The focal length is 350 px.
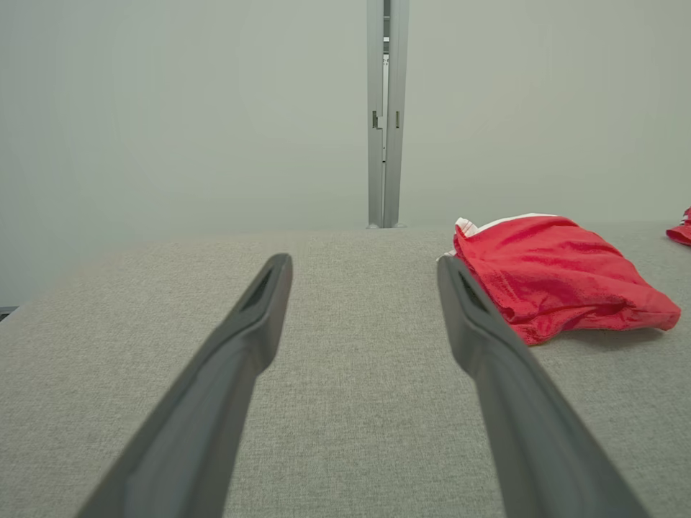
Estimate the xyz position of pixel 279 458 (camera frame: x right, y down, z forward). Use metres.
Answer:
(-0.042, 0.126, 0.225)

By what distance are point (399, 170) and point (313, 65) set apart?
0.948 feet

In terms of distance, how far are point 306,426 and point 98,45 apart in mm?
806

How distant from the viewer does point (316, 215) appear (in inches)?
33.28

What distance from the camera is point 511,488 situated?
0.210 ft

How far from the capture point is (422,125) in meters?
0.755

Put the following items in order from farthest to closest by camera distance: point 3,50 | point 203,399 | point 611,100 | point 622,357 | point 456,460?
point 611,100, point 3,50, point 622,357, point 456,460, point 203,399

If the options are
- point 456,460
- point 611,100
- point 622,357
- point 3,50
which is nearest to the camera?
point 456,460

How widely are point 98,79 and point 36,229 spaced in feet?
1.328

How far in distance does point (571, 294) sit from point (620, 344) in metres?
0.063

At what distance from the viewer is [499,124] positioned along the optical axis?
761 millimetres

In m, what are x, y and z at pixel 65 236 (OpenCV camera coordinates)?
(-0.672, -0.055, 0.835)

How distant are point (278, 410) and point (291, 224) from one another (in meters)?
0.631

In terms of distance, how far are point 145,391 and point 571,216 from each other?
0.965 meters

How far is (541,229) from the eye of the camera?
365mm

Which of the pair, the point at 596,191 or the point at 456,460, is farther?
the point at 596,191

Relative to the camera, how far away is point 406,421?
241 mm

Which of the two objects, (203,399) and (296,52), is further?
(296,52)

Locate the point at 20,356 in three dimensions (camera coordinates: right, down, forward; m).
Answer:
(-0.297, 0.090, 0.316)

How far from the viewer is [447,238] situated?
0.480 m

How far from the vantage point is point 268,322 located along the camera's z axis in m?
0.081

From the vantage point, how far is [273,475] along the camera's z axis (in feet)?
0.713

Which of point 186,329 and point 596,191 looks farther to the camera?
point 596,191
